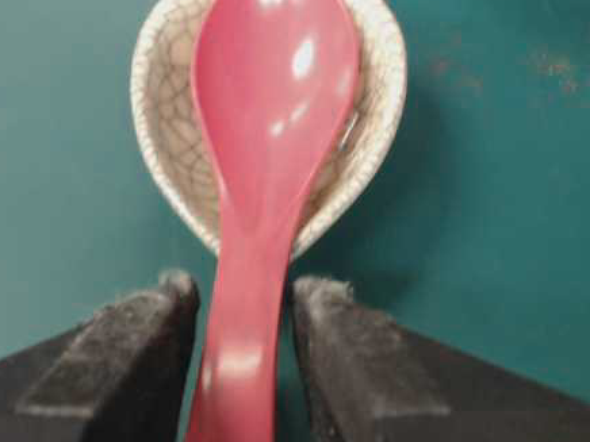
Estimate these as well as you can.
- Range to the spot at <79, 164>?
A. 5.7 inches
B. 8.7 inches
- B
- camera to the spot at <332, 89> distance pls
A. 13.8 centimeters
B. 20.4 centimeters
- B
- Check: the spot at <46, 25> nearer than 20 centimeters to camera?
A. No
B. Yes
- A
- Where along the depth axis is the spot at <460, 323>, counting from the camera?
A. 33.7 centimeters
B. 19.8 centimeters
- B
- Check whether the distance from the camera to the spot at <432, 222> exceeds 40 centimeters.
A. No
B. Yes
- A
